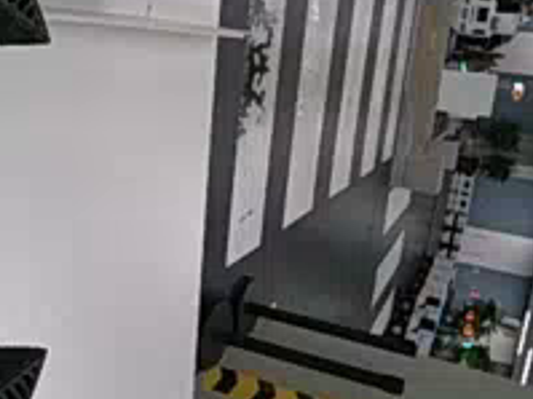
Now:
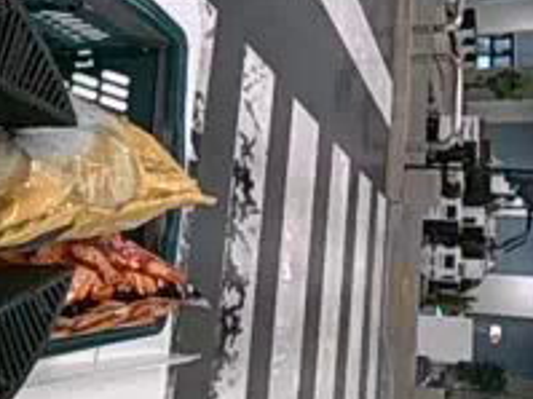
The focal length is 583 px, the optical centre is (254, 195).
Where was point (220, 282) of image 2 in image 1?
[248, 17]
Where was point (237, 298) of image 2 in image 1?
[264, 36]
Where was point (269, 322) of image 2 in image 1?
[296, 64]
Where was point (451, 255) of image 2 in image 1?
[485, 8]
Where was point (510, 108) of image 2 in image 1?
out of view
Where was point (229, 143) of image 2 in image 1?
out of view
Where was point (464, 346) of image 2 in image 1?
[485, 101]
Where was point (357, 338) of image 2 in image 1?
[380, 89]
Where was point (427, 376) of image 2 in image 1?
[443, 131]
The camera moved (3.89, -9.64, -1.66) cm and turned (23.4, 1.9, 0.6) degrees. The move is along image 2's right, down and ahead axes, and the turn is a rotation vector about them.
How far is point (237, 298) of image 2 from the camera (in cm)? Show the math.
Match in image 1: (264, 36)
Lens distortion: small
Corrected for the turn = (264, 36) rotated by (-23.4, -1.9, -0.6) degrees = (244, 278)
Shift in y = 278 - 298 = -20 px
Pixels from centre = 278 - 195 = 83 px
Depth = (focal length * move down - pixels from centre * move ahead) / shift = (583 * (-9.64) - 83 * (-1.66)) / (-20) = (-5620.12 - (-137.78)) / (-20) = -5482.34 / (-20) = 274.1 cm
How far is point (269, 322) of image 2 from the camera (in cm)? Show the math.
Match in image 1: (296, 64)
Lens distortion: small
Corrected for the turn = (296, 64) rotated by (-23.4, -1.9, -0.6) degrees = (276, 305)
Shift in y = 305 - 322 = -17 px
Pixels from centre = 305 - 195 = 110 px
Depth = (focal length * move down - pixels from centre * move ahead) / shift = (583 * (-9.64) - 110 * (-1.66)) / (-17) = (-5620.12 - (-182.6)) / (-17) = -5437.52 / (-17) = 319.9 cm
